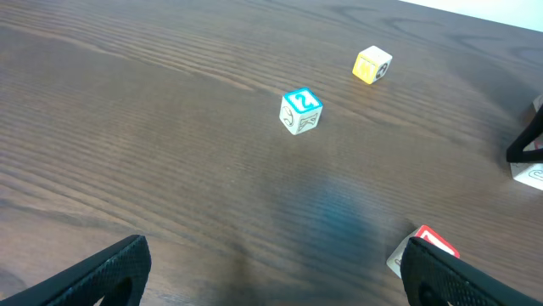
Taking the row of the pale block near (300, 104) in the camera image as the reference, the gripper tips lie below it.
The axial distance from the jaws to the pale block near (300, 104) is 18.3 centimetres.
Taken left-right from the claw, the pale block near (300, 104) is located 2.6 centimetres to the right.
